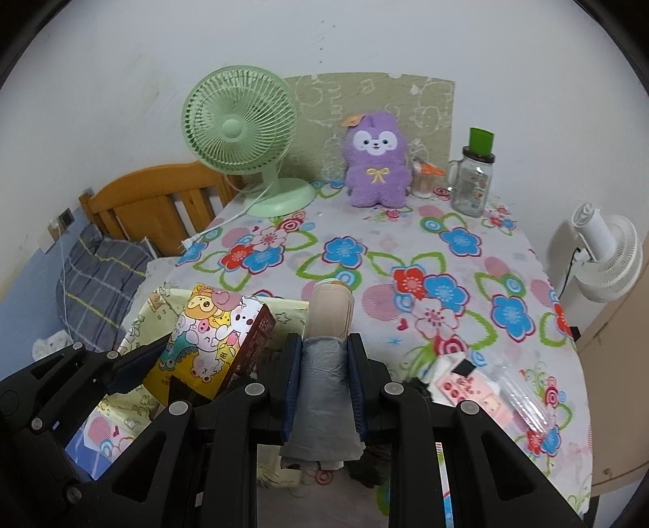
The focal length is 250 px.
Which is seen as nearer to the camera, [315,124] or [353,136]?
[353,136]

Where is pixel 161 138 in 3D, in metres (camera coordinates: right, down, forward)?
(-0.508, -0.440, 0.575)

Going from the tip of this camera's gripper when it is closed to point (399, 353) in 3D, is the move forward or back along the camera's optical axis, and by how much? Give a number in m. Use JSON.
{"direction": "forward", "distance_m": 0.146}

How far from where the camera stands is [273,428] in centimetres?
6.6

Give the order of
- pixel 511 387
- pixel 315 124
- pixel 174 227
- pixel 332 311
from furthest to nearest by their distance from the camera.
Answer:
pixel 174 227
pixel 315 124
pixel 511 387
pixel 332 311

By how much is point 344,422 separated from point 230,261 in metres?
0.390

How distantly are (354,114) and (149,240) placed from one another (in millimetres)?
917

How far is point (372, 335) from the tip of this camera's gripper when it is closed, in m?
0.180

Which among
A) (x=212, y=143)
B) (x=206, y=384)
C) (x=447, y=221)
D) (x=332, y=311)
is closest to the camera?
(x=206, y=384)

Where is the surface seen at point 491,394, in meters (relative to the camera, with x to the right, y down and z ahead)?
(0.169, 0.116, 0.188)

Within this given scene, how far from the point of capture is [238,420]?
6.4 centimetres

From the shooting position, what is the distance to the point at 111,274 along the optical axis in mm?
694

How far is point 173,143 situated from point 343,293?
2.541 feet

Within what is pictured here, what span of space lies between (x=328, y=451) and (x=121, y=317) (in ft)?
2.977

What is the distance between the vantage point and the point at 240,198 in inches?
24.15

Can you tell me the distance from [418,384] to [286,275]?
254mm

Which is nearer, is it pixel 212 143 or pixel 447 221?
pixel 212 143

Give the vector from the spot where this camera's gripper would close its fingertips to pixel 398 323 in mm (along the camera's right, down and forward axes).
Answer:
(95, 21, 174)

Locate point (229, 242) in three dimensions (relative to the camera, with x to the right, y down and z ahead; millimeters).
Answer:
(-184, -71, 470)

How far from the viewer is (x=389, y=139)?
1.486ft

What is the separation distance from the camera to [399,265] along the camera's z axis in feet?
1.238

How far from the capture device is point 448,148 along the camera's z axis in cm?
49.7

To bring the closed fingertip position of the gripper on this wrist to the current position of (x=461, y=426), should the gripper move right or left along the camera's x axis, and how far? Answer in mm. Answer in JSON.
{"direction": "right", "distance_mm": 41}

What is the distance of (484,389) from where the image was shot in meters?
0.192

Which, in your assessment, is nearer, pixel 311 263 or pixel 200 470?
pixel 200 470

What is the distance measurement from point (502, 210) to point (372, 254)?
0.388 m

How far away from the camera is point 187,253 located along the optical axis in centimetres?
46.3
